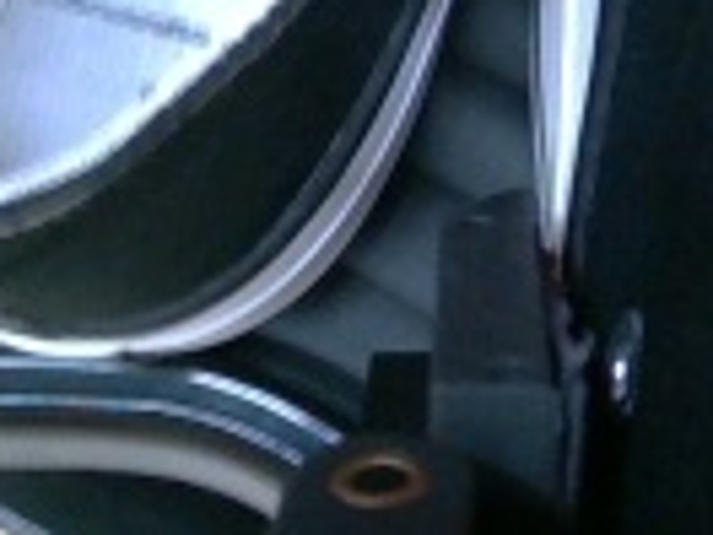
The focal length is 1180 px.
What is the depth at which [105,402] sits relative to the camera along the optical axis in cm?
16.9

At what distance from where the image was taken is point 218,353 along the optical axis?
171 millimetres

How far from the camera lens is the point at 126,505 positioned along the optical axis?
0.18m

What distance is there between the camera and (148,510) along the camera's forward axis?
0.598 feet
